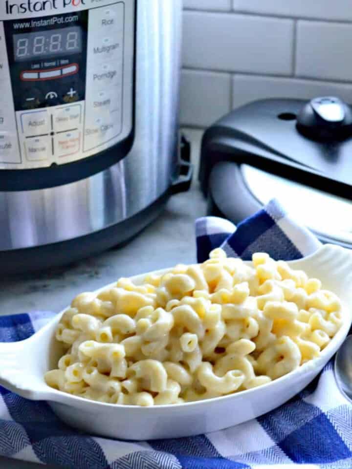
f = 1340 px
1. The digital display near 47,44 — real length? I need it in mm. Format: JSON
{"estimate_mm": 49}
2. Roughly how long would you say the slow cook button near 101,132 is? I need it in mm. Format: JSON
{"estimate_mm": 33}
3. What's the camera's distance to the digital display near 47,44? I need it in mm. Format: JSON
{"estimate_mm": 956}
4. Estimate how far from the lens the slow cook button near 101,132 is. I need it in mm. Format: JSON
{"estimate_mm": 1016}
